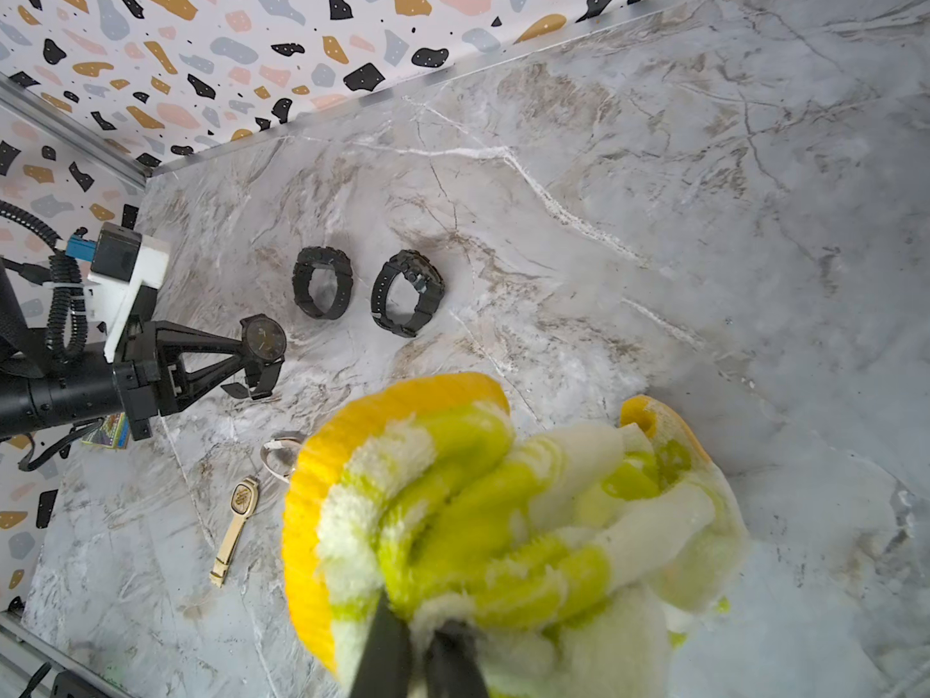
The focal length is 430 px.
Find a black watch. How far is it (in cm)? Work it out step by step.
Pixel: (408, 264)
Opposite edges: (388, 331), (425, 256)
Size in pixels = √((425 - 388)² + (331 - 256)²) = 84 px
Real size ≈ 8.3 cm
Depth = focal length × real size / size in pixels = 430 × 8.3 / 84 = 42.5 cm
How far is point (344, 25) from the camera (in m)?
0.53
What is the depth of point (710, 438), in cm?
31.1
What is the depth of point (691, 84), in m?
0.39
